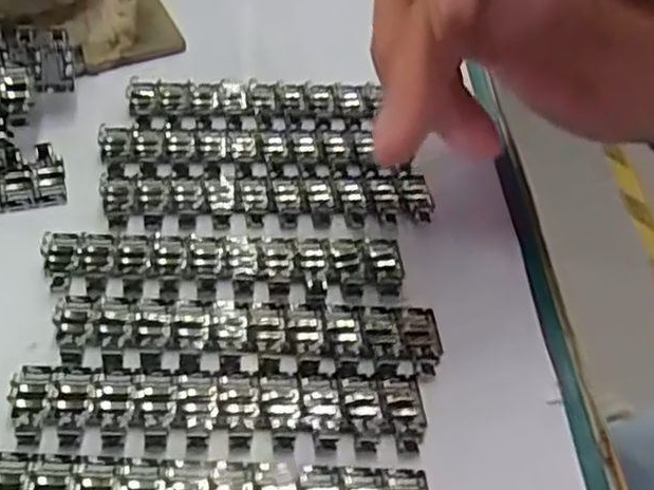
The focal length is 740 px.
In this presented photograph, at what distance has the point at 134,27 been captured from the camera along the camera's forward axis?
0.302 m

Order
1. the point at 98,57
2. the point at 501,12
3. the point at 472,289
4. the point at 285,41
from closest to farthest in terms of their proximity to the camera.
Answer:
the point at 501,12 → the point at 472,289 → the point at 98,57 → the point at 285,41

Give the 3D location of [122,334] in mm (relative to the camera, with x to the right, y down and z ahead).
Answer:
(-59, 26, 207)

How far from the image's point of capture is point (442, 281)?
10.23 inches

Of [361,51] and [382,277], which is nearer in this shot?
[382,277]

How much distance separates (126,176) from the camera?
249 millimetres

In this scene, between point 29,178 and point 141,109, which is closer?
point 29,178

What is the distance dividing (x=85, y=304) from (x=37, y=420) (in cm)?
3.9

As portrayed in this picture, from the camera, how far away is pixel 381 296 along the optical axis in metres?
0.229

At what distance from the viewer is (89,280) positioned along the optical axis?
0.712 ft

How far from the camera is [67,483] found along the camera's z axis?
6.96 inches

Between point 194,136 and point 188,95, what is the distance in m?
0.019

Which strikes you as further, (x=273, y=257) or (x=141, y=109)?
(x=141, y=109)

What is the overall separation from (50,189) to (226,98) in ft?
0.248

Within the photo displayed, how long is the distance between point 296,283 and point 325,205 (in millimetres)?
36

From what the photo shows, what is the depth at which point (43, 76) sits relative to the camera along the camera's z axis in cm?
25.6

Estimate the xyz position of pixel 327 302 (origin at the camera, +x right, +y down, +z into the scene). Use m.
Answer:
(-0.001, 0.017, 0.225)

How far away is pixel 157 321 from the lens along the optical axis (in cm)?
21.1

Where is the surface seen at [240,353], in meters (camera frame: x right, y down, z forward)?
(-0.025, 0.031, 0.211)

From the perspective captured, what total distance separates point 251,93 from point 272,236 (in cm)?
6.8

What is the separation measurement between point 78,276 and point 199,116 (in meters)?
0.083

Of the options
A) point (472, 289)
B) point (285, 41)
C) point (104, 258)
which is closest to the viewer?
point (104, 258)

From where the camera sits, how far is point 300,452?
195 millimetres
